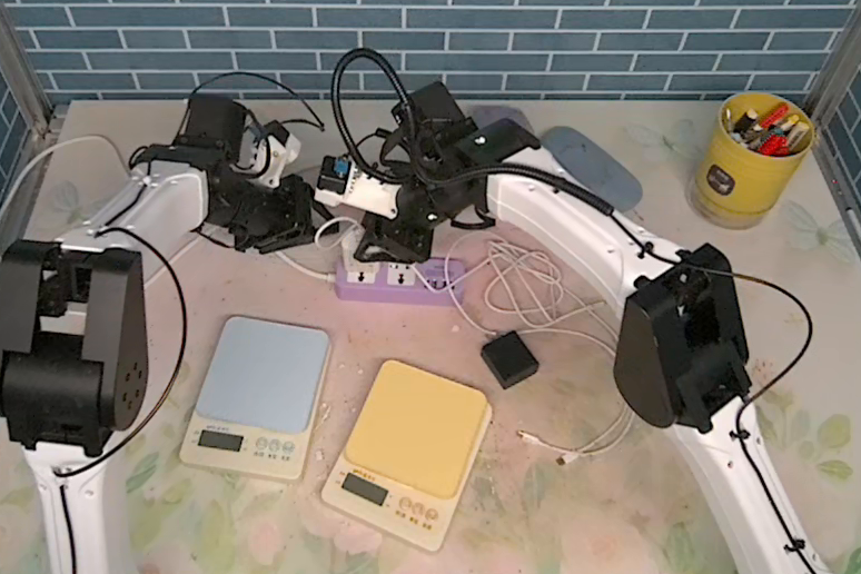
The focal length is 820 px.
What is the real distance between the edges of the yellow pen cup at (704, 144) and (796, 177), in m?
0.125
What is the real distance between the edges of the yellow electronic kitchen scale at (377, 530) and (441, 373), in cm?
17.7
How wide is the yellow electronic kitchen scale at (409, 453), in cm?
13.6
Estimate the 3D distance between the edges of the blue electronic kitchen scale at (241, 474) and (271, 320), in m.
0.171
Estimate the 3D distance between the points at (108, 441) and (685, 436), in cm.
44.2
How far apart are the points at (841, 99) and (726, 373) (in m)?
0.766
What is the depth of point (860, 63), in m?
1.178
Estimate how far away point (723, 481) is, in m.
0.645
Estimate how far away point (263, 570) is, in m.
0.826
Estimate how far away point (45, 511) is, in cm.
59.5
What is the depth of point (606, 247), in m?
0.653
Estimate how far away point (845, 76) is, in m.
1.207
